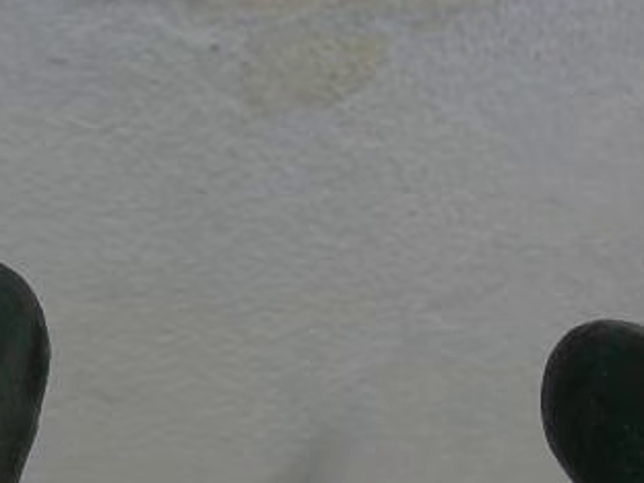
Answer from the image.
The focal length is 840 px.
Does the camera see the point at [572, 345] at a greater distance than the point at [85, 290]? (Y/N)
N

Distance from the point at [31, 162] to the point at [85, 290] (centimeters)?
about 4.1 cm

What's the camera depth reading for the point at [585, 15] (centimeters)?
about 23.2 cm

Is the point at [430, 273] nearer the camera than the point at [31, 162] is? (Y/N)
N

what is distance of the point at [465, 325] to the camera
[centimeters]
about 28.6 cm

